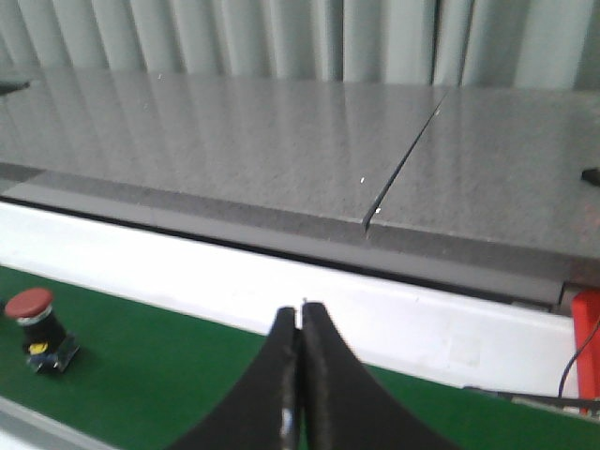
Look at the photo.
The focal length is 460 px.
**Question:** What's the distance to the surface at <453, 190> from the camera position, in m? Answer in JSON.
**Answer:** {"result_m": 0.609}

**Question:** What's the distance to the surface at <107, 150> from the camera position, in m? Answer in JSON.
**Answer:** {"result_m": 0.844}

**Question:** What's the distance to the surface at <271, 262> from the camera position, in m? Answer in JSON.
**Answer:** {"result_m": 0.662}

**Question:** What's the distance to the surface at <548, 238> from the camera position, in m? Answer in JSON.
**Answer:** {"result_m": 0.502}

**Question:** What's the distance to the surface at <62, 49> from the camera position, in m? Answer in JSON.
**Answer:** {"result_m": 1.550}

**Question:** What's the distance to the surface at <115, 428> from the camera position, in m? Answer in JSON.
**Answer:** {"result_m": 0.376}

